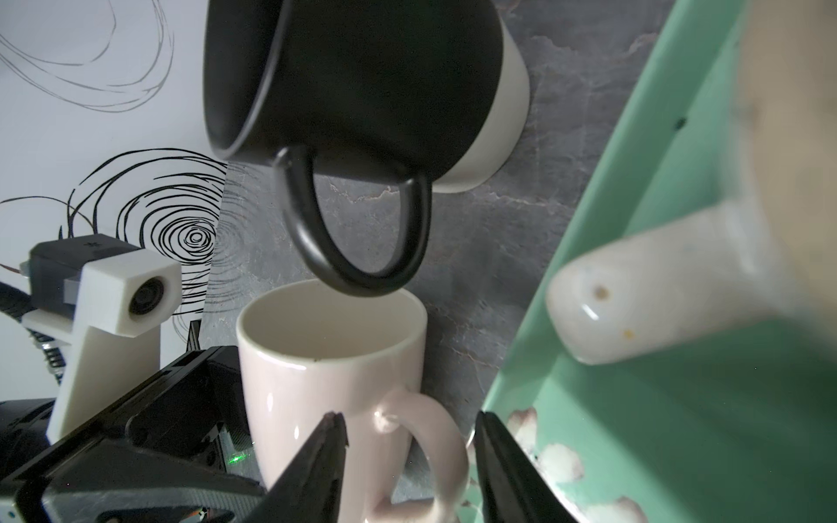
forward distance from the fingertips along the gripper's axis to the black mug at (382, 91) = 1.9 cm.
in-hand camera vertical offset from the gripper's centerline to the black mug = Up by 9.0 cm.
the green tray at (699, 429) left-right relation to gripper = Right.
